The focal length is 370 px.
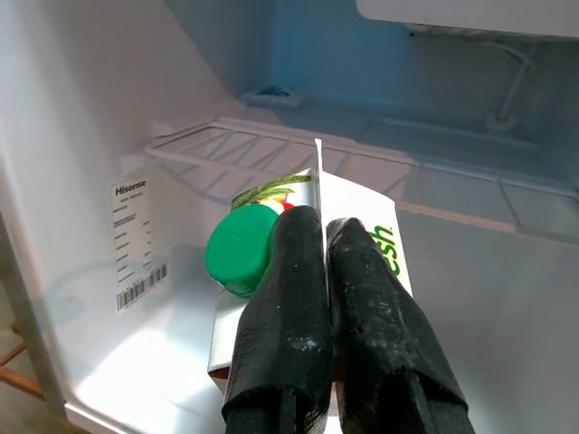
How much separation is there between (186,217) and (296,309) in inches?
12.53

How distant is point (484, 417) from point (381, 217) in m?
0.270

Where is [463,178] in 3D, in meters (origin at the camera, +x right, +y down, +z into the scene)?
(0.143, -0.028, 0.300)

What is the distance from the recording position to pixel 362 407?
0.199ft

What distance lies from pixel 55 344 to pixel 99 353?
41mm

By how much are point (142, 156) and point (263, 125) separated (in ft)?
0.405

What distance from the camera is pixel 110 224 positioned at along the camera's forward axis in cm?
27.6

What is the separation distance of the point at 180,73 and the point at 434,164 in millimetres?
230

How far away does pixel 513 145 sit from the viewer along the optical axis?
37.3 cm

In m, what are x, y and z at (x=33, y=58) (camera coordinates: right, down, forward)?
(-0.139, -0.083, 0.198)

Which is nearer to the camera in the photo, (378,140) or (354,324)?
(354,324)

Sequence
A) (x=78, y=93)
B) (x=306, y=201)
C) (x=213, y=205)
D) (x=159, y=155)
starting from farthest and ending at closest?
(x=213, y=205) → (x=159, y=155) → (x=78, y=93) → (x=306, y=201)

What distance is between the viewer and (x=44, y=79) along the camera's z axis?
206mm

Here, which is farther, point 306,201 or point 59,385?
point 59,385

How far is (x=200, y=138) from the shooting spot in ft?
1.097

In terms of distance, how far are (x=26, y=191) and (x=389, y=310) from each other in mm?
231

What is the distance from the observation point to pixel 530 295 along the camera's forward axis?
302 millimetres

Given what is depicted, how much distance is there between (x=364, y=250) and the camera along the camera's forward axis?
0.075 metres

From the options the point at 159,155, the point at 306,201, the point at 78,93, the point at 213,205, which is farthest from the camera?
the point at 213,205

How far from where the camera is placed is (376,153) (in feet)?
1.057

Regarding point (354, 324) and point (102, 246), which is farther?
point (102, 246)

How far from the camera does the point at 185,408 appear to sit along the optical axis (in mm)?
291

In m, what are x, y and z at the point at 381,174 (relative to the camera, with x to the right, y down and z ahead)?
(0.077, -0.032, 0.309)
